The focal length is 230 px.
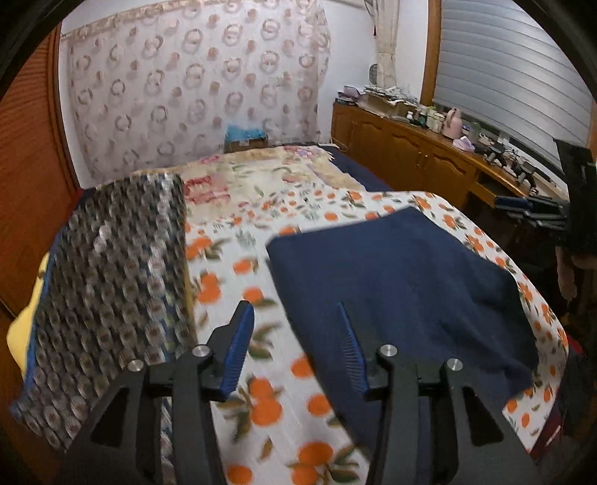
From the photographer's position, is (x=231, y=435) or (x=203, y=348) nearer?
(x=203, y=348)

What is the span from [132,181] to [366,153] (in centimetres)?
190.6

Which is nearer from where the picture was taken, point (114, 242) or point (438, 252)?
point (114, 242)

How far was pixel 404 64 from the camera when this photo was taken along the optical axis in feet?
4.54

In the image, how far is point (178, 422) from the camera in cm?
4.2

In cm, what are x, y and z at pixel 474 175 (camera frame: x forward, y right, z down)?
(96.4, 100.4, -40.8)

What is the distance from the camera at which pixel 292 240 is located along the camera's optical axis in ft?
0.96

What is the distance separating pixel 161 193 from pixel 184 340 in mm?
165

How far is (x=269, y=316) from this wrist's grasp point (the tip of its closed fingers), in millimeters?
95

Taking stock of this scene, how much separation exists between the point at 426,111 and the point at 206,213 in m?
1.77

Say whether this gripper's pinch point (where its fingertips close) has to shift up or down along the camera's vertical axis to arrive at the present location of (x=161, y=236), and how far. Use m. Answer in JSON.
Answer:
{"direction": "up", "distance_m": 0.045}

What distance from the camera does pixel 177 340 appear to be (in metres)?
0.13

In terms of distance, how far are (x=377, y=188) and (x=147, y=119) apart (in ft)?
5.79

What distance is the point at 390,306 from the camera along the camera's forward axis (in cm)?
22.2

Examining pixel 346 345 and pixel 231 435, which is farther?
pixel 231 435

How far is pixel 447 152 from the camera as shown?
108.6cm

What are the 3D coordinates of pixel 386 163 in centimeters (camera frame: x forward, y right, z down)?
(161.1, 69.9, -66.2)

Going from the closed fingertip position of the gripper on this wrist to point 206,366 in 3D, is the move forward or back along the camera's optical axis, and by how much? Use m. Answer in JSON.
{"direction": "back", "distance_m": 0.062}

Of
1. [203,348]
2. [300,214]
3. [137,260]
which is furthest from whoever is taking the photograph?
[300,214]

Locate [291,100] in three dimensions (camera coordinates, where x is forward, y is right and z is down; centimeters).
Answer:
(173.7, -5.0, -130.5)

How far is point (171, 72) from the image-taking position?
1169 mm

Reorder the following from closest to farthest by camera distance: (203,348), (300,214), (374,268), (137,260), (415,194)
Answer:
(203,348), (137,260), (374,268), (300,214), (415,194)

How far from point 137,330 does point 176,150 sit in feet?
6.39

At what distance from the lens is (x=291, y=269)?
252mm

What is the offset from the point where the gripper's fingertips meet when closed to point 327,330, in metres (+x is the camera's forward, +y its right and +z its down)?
(0.065, 0.028, 0.039)

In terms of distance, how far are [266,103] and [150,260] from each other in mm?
1978

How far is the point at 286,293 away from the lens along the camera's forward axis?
0.752ft
